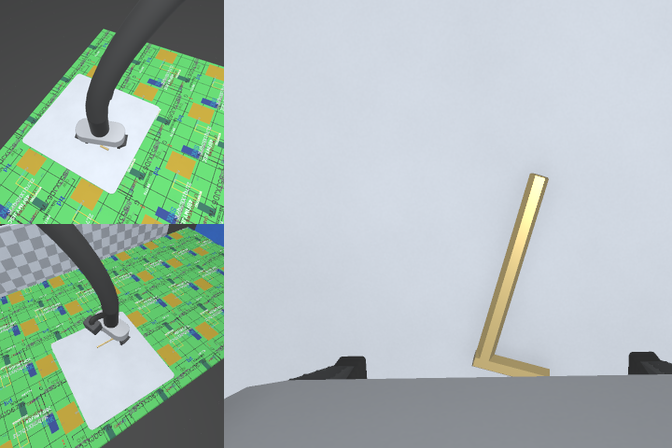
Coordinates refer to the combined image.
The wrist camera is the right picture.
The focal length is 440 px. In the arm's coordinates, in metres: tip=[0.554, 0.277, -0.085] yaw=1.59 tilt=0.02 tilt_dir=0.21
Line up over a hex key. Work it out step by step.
Hex key: at (508, 287)
Where the gripper would land: (497, 350)
Offset right in the image: about 0.003 m
Offset up in the image: about 0.022 m
Image right, in the arm's axes = (cos(yaw), sin(yaw)) = (cos(1.59), sin(1.59)) = (-0.019, 1.000)
Image up, in the arm's axes = (-sin(yaw), cos(yaw)) = (-1.000, -0.019)
Move = offset right * image right + offset up * image up = 0.003 * (-0.019, 1.000) + 0.022 * (-1.000, -0.019) = (-0.022, 0.003) m
Target = tip + move = (0.554, 0.277) + (-0.022, 0.003) = (0.532, 0.280) m
Length of the move = sqrt((-0.022)^2 + 0.003^2) = 0.022 m
Lined up already (within 0.02 m)? 0.022 >= 0.02, so no
